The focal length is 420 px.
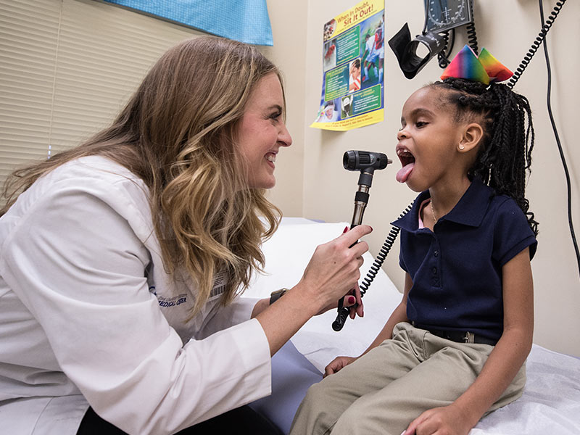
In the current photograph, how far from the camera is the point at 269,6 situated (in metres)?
2.20

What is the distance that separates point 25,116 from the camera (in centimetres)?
169

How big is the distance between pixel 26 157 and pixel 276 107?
132 cm

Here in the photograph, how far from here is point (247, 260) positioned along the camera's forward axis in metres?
1.03

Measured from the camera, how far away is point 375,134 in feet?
5.90

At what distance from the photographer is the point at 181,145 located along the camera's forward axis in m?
0.80

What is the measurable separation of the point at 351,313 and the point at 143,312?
0.45m

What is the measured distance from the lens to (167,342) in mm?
659

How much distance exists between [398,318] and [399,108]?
3.15 feet

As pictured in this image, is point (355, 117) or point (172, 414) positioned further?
point (355, 117)

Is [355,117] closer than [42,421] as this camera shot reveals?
No

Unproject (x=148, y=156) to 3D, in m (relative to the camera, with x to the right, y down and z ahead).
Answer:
(-0.27, -0.12, 0.80)

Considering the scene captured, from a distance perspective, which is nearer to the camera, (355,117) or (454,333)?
(454,333)

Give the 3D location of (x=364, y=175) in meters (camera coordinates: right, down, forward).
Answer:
(0.16, -0.09, 0.88)

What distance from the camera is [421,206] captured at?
103 cm

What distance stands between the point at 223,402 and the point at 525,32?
130cm

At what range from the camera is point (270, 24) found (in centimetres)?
211

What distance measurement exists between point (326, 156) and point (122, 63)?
1056mm

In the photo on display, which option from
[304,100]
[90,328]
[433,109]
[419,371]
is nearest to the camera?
[90,328]

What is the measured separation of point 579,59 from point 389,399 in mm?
1024

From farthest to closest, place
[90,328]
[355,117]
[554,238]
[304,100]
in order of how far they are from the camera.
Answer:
[304,100]
[355,117]
[554,238]
[90,328]

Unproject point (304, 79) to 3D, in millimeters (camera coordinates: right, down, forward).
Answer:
(83, -773, 2334)

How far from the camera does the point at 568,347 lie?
1.15m
